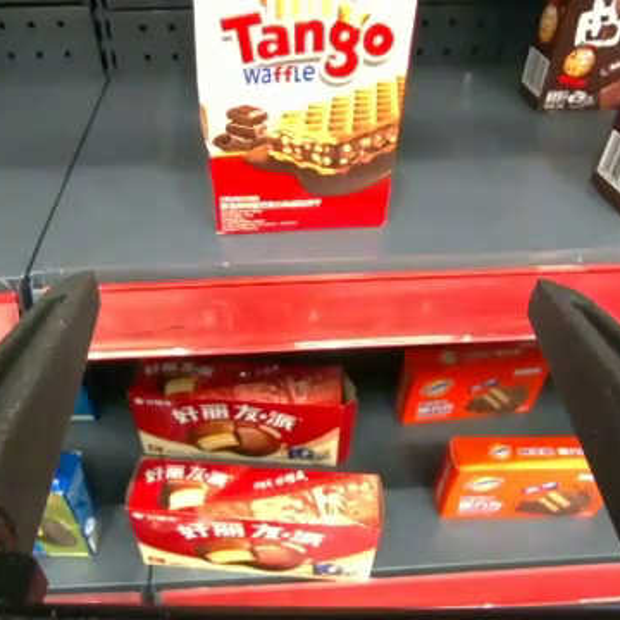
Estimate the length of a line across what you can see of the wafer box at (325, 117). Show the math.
Physical span ≈ 9.7 cm
Opposite edges: (202, 117), (402, 117)
Apparent span = 402 − 202 = 200 px
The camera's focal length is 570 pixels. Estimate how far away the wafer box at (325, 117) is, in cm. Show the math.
Distance = focal length × physical span ÷ apparent span = 570 × 9.7 ÷ 200 = 27.6 cm
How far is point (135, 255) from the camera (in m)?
0.301
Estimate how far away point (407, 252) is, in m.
0.308
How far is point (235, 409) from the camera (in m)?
0.596
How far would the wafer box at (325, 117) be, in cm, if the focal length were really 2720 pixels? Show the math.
Distance = focal length × physical span ÷ apparent span = 2720 × 9.7 ÷ 200 = 131.9 cm
